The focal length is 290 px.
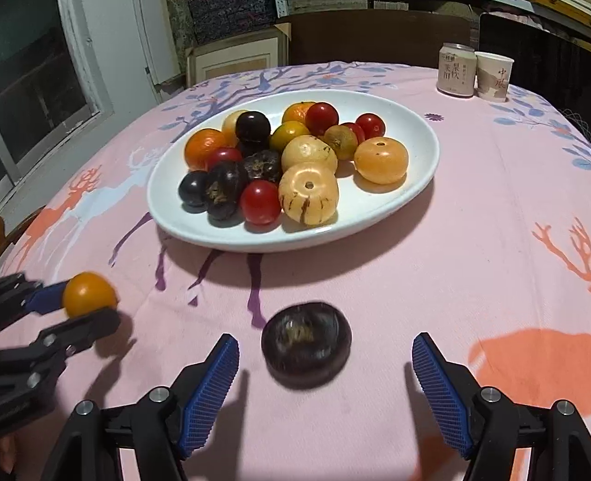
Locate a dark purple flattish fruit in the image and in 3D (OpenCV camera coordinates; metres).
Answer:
[307,348], at (0.005, 0.048, 0.120)

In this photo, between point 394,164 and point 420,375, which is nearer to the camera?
point 420,375

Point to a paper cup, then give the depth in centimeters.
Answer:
(494, 76), 32.5 centimeters

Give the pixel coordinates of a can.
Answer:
(455, 70)

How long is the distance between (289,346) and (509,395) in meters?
0.115

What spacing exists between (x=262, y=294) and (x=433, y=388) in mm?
114

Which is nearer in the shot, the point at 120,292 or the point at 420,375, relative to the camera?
the point at 420,375

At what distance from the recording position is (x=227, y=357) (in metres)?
0.103

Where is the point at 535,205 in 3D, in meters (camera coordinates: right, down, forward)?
(0.203, -0.036, 0.179)

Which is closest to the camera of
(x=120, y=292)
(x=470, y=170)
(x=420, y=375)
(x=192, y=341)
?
(x=420, y=375)

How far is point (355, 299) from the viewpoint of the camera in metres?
0.157

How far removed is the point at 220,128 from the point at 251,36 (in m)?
1.275

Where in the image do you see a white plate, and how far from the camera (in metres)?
(417,133), 0.230 metres

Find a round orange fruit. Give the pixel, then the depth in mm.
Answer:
(89, 293), 134 mm

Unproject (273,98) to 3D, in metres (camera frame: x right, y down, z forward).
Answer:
(-0.031, -0.177, 0.325)

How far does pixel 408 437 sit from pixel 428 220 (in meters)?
0.145

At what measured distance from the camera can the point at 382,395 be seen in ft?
0.379

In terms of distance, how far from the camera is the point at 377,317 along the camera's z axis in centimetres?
14.5

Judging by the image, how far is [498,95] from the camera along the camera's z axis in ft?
1.137

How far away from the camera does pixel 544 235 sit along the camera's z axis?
0.156 metres

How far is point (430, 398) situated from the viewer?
0.272 ft

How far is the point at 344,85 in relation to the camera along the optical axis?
43.2 cm
